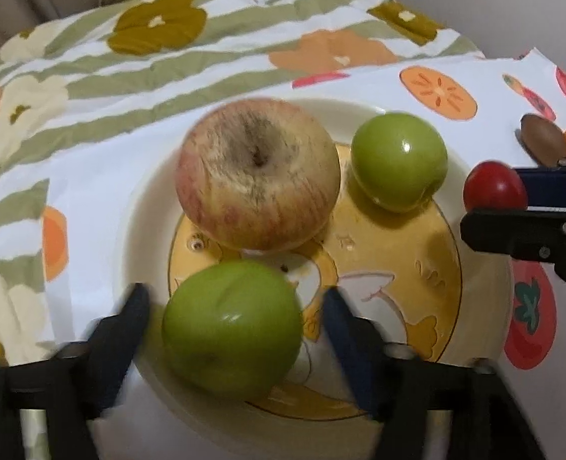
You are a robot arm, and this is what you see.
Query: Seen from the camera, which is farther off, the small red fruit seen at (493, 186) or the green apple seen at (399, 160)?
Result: green apple
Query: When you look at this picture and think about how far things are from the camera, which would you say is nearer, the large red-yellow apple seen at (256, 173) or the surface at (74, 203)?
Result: large red-yellow apple seen at (256, 173)
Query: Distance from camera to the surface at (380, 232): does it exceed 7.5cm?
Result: yes
